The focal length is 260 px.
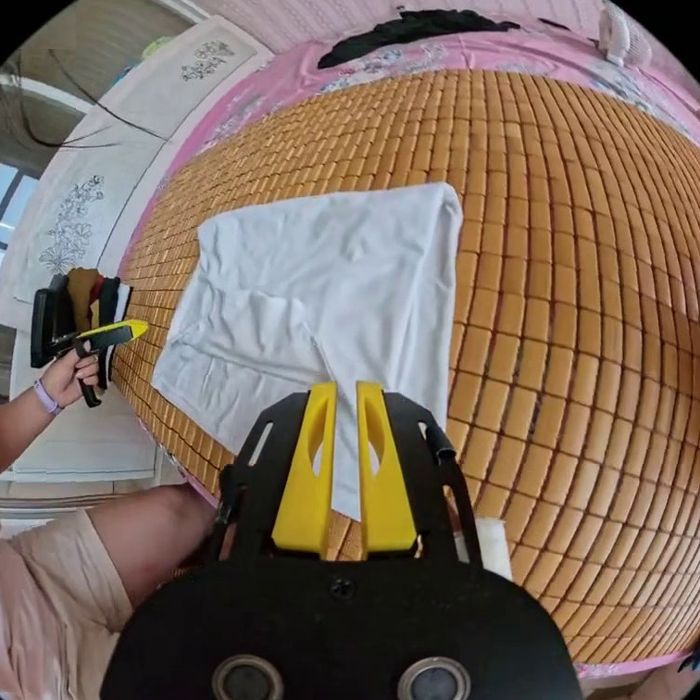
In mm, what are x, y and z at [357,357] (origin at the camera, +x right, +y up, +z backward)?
(8, -8, -274)

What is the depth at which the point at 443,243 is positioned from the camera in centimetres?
26.7

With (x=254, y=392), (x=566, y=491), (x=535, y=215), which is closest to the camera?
(x=566, y=491)

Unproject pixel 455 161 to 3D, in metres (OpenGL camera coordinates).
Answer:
(0.140, 0.257, -0.287)

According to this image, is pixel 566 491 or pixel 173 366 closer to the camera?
pixel 566 491

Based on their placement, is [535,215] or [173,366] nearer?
[535,215]

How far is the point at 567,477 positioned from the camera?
0.522 ft

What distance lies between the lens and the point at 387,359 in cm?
26.0

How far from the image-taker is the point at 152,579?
0.275 meters

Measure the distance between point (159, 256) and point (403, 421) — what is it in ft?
2.822

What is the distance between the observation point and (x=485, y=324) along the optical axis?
22.7 centimetres

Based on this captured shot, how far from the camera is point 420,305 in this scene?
0.264m

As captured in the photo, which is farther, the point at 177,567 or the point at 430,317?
the point at 177,567

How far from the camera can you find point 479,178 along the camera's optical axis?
0.875ft

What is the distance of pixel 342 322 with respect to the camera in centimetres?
29.3

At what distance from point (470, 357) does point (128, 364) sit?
2.686 feet

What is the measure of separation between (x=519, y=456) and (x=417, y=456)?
0.572 feet

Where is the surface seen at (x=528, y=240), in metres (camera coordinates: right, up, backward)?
(0.186, 0.120, -0.226)

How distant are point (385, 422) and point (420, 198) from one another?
30.4cm

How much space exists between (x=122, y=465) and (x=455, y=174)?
78.37 inches

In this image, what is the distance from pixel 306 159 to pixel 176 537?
784mm

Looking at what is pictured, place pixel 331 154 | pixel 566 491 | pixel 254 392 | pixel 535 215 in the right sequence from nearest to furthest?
pixel 566 491, pixel 535 215, pixel 254 392, pixel 331 154

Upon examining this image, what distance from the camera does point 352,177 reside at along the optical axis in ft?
1.160
